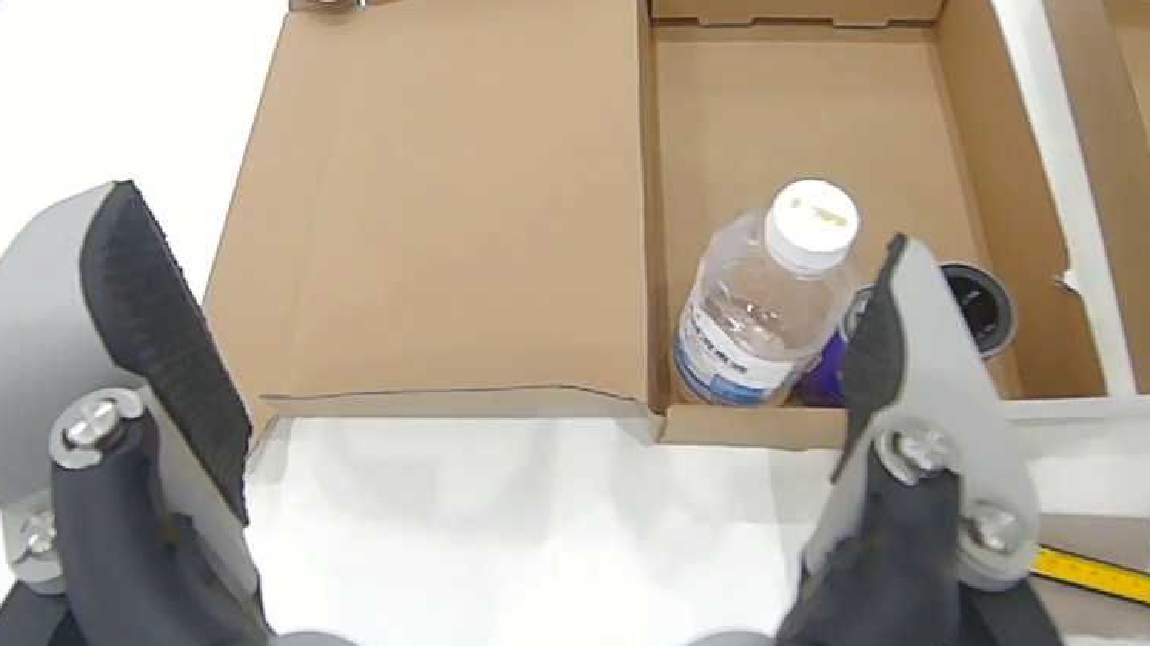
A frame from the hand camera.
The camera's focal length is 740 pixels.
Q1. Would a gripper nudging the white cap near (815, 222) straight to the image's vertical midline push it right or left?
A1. left

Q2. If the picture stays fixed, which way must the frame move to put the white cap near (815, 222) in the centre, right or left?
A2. right

